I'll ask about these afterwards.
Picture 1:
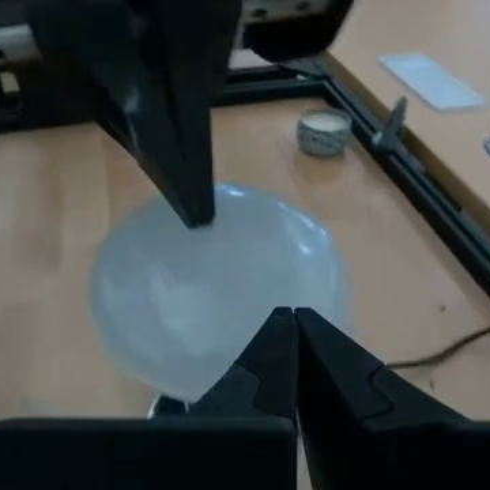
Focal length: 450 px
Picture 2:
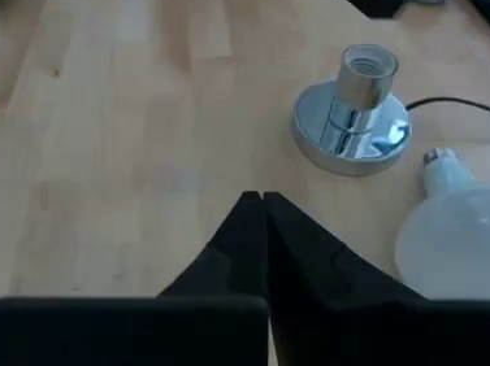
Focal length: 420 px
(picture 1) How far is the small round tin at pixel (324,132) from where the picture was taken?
483 millimetres.

